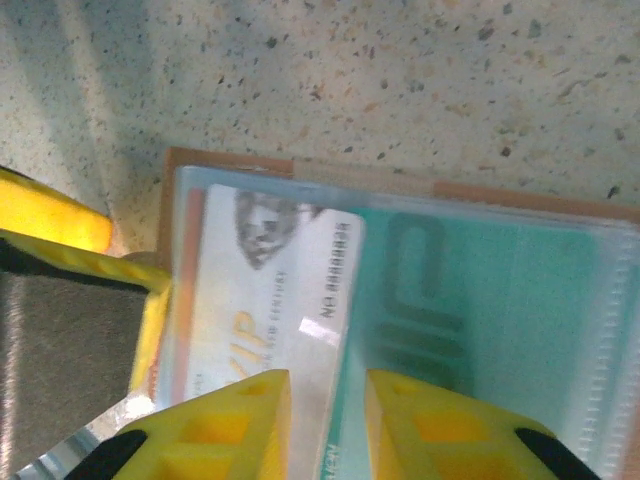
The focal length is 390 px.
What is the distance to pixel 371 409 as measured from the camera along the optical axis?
82mm

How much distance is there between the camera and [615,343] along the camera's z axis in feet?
0.246

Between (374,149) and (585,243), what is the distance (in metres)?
0.053

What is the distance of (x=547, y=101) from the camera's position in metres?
0.082

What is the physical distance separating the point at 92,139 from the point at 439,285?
0.168 meters

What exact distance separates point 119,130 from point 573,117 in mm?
163

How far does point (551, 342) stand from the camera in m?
0.077

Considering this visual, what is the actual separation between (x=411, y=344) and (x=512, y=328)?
22 millimetres

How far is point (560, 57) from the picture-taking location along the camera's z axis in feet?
0.263

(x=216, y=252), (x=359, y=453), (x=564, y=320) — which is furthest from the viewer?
(x=216, y=252)

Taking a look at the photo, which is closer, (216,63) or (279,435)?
(279,435)

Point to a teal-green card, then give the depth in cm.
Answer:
(480, 300), 8.4 cm

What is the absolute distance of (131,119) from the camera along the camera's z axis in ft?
0.525

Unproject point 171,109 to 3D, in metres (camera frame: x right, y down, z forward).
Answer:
(-0.056, -0.051, 0.146)

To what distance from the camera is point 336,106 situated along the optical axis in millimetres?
109

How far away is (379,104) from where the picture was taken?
102mm

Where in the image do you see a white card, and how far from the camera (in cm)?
(270, 289), 11.0 cm

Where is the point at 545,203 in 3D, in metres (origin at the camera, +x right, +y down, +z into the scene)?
(0.048, -0.009, 0.083)

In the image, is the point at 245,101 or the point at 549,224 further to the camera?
the point at 245,101
